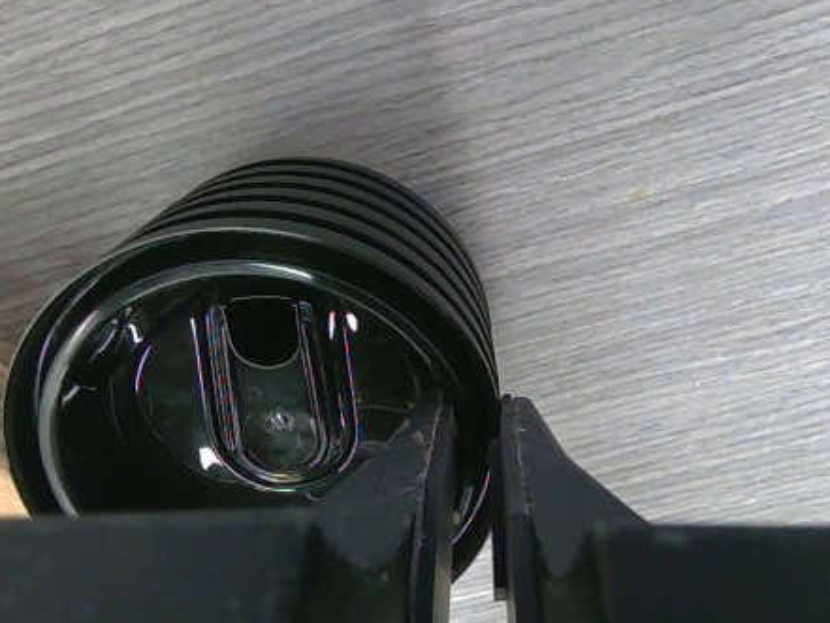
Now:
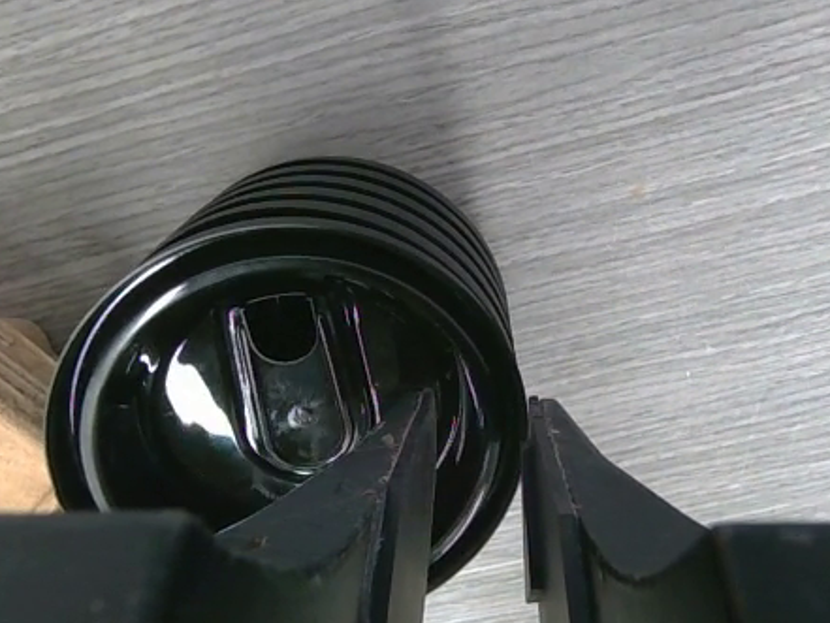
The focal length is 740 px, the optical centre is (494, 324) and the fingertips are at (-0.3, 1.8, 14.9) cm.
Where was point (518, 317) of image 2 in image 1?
[516, 328]
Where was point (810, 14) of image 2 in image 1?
[816, 2]
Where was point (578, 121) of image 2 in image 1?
[575, 122]
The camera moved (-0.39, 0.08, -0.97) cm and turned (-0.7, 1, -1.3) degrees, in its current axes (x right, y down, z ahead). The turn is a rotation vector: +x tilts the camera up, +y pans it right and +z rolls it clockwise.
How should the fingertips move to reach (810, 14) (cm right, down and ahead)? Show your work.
Same point in image 1: (816, 2)
Lens distortion: small
With the camera's turn undone = (816, 2) rotated by (0.7, -1, 1.3) degrees = (810, 1)
Shift in y = 1 - 14 = -13 px
Pixels from centre = 1 - 324 = -323 px
Depth = (focal length * move down - pixels from centre * move ahead) / shift = (740 * 0.08 - (-323) * (-0.97)) / (-13) = (59.2 - 313.31) / (-13) = -254.11 / (-13) = 19.5 cm
Right of the camera ~ 8.4 cm
Down from the camera ~ -8.3 cm
From the fingertips = (right, down, depth) - fingertips = (8.4, -8.3, 19.5) - (-0.3, 1.8, 14.9) = (8.7, -10.1, 4.6) cm
Between the fingers? no
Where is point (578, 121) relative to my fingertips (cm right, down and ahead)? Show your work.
Same point in image 1: (575, 122)
Lens distortion: small
With the camera's turn undone = (575, 122) rotated by (0.7, -1, 1.3) degrees = (567, 114)
Shift in x = 567 - 578 = -11 px
Pixels from centre = 567 - 494 = 73 px
Depth = (focal length * move right - pixels from centre * move ahead) / shift = (740 * (-0.39) - 73 * (-0.97)) / (-11) = (-288.6 - (-70.81)) / (-11) = -217.79 / (-11) = 19.8 cm
Right of the camera = (x - centre x) * depth / focal length = (578 - 494) * 19.8 / 740 = 2.2 cm
Down from the camera = (y - centre y) * depth / focal length = (121 - 324) * 19.8 / 740 = -5.4 cm
From the fingertips = (right, down, depth) - fingertips = (2.2, -5.4, 19.8) - (-0.3, 1.8, 14.9) = (2.5, -7.2, 4.9) cm
Between the fingers? no
